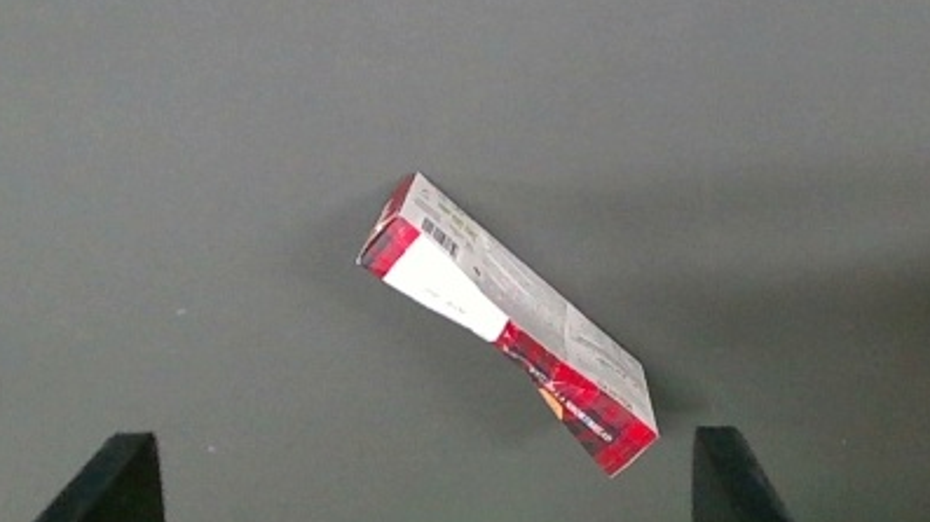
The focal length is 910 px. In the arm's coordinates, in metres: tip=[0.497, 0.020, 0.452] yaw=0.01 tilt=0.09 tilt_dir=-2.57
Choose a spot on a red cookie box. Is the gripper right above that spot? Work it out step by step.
Red cookie box: at (507, 324)
Spot straight below the gripper: (516, 82)
Error right in the image ~ -0.002 m
Error up in the image ~ -0.128 m
Image right, in the arm's axes = (cos(yaw), sin(yaw)) = (cos(0.01), sin(0.01)) = (1.000, 0.010)
Image up, in the arm's axes = (-sin(yaw), cos(yaw)) = (-0.010, 1.000)
Move = error right * image right + error up * image up = -0.002 * (1.000, 0.010) + (-0.128) * (-0.010, 1.000) = (-0.001, -0.128) m
Target = tip + move = (0.497, 0.020) + (-0.001, -0.128) = (0.496, -0.108) m
Length of the move = sqrt((-0.001)**2 + (-0.128)**2) = 0.128 m
Lined up (within 0.02 m)? 0.128 >= 0.02, so no
